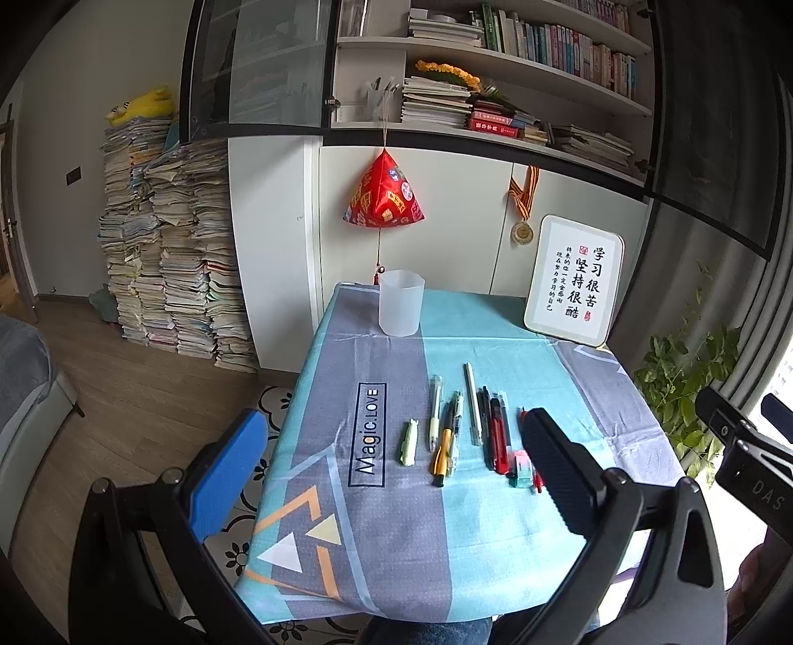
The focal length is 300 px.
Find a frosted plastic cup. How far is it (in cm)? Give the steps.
Pixel: (406, 316)
Edge pixels: (401, 337), (402, 270)
Size in pixels = √((402 - 401)² + (337 - 270)²) = 67 px
True size ≈ 11.7 cm
Distance = focal length · true size / size in pixels = 300 · 11.7 / 67 = 52.4 cm
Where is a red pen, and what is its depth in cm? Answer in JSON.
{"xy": [496, 421], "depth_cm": 37.0}
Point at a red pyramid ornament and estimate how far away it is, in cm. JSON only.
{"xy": [384, 200], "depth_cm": 63.3}
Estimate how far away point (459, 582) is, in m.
0.202
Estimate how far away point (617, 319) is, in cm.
97.5
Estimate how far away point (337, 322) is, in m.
0.547
